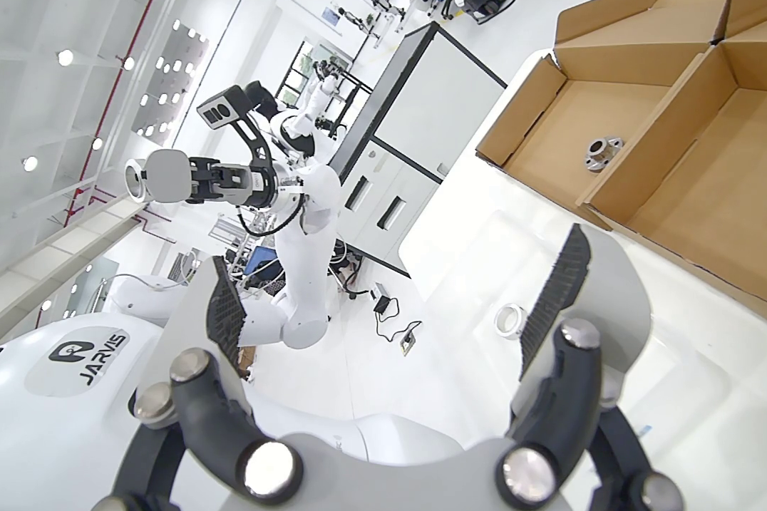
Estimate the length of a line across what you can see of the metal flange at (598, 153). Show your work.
Actual span ≈ 5.0 cm
Edges: (587, 168), (611, 138)
Span in pixels = sqrt((611 - 587)^2 + (168 - 138)^2) = 38 px
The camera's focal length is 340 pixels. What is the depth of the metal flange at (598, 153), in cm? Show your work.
Distance = focal length * actual span / span in pixels = 340 * 5.0 / 38 = 44.7 cm
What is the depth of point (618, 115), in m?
0.483
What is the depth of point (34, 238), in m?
4.258
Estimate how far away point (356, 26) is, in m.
4.111
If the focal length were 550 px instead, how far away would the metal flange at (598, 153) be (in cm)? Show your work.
Distance = focal length * actual span / span in pixels = 550 * 5.0 / 38 = 72.4 cm
